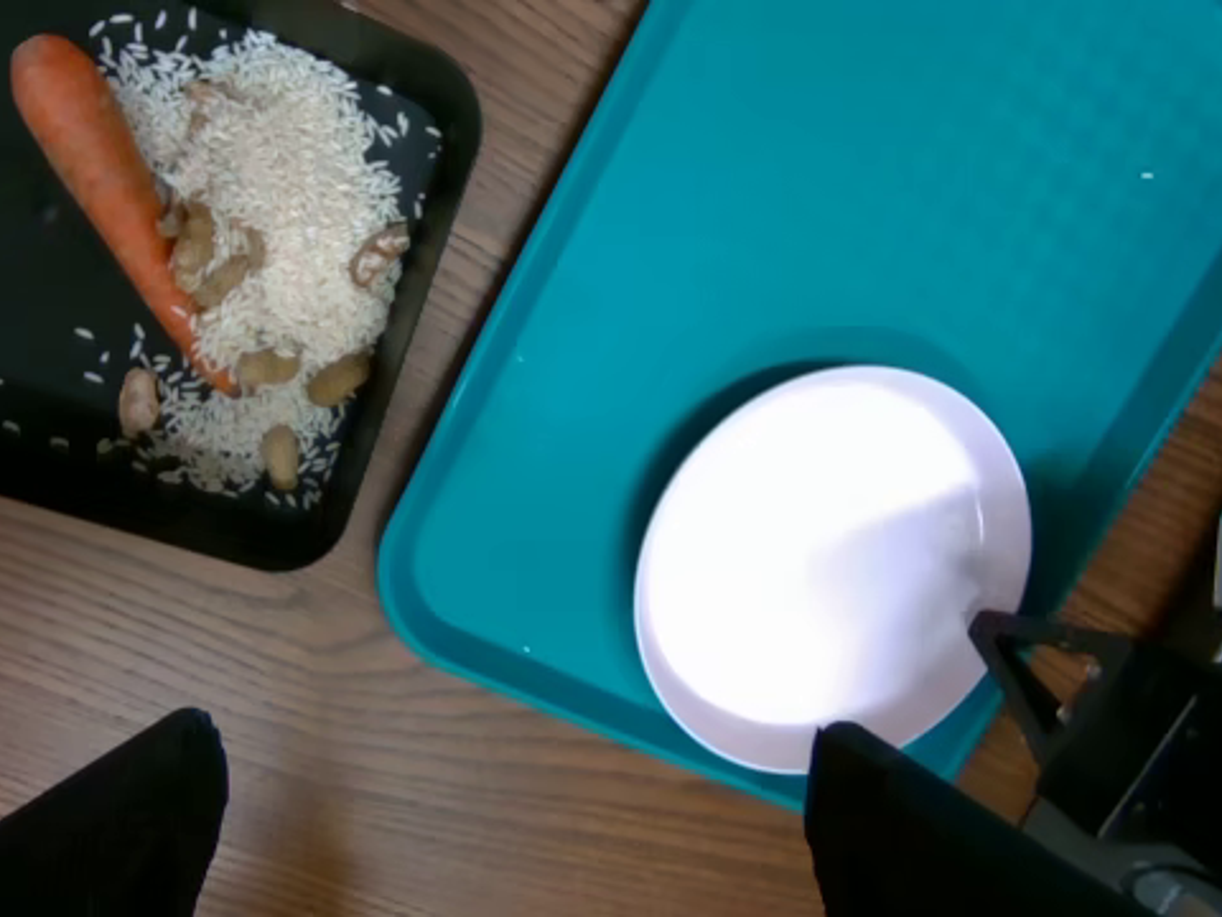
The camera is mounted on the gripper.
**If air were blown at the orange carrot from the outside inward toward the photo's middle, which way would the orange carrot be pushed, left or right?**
Right.

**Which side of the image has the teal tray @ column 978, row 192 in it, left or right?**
Right.

